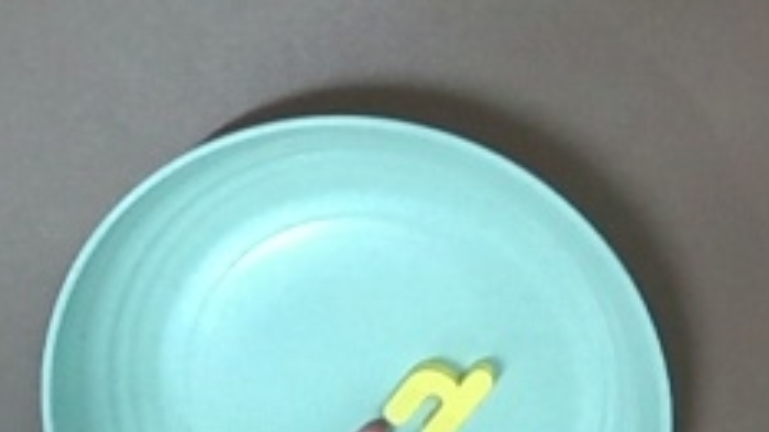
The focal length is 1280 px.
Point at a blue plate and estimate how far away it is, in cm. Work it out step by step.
Location: (311, 262)
Endpoints: (44, 408), (668, 408)
Size in the image = 668 - 44 = 624 px
Physical size: about 19.7 cm
Distance from the camera = focal length * physical size / size in the image = 1280 * 19.7 / 624 = 40.4 cm
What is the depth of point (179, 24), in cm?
40.4
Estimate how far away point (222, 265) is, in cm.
41.4
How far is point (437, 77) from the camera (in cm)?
40.4
